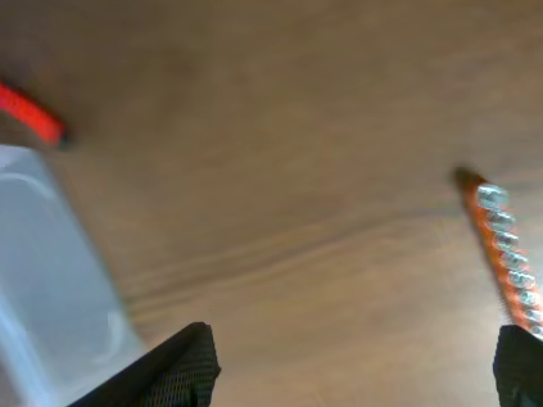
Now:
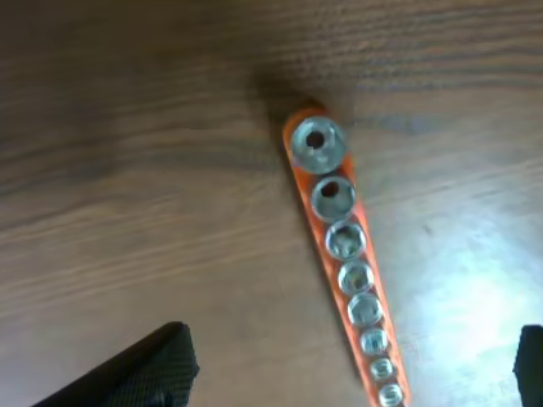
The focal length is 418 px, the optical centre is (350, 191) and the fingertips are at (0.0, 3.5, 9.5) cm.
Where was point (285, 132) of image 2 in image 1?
[469, 195]
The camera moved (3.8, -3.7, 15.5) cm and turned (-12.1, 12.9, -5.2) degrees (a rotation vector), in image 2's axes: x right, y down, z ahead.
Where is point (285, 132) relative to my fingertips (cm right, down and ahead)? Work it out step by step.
Same point in image 1: (469, 195)
Lens distortion: small
With the camera's turn undone = (469, 195) rotated by (12.1, -12.9, 5.2) degrees = (376, 113)
Parallax in x = 376 - 285 = 91 px
Pixels from centre = 376 - 350 = 26 px
Depth = (focal length * move right - pixels from centre * move ahead) / parallax = (418 * 3.8 - 26 * 15.5) / 91 = (1588.4 - 403) / 91 = 1185.4 / 91 = 13.0 cm
Right of the camera = (x - centre x) * depth / focal length = (285 - 350) * 13.0 / 418 = -2.0 cm
Down from the camera = (y - centre y) * depth / focal length = (132 - 191) * 13.0 / 418 = -1.8 cm
From the fingertips = (right, down, depth) - fingertips = (-2.0, -1.8, 13.0) - (0.0, 3.5, 9.5) = (-2.0, -5.3, 3.5) cm
Between the fingers? no
